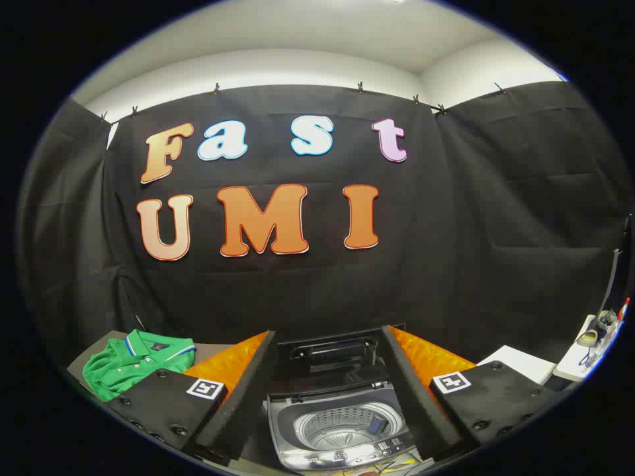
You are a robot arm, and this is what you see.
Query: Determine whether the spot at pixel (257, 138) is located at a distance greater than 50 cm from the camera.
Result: yep
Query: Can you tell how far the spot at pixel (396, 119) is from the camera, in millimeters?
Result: 1033
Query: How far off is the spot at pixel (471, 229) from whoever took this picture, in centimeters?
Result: 99.6
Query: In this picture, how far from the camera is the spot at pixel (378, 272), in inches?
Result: 38.8
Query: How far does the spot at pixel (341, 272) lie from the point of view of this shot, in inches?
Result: 37.5
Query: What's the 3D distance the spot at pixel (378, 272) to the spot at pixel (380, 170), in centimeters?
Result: 58.0
